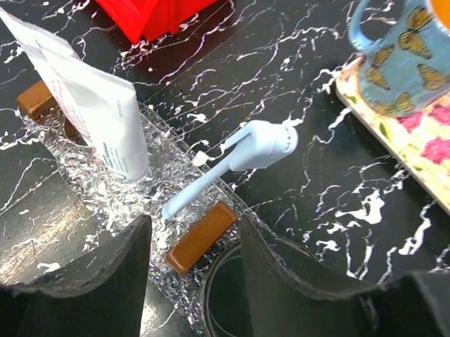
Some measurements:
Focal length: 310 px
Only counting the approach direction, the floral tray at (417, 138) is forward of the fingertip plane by 0.181 m.
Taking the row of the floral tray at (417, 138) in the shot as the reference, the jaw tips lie below it.
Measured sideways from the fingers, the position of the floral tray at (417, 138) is 0.249 m to the right.
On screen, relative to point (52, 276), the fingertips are higher.
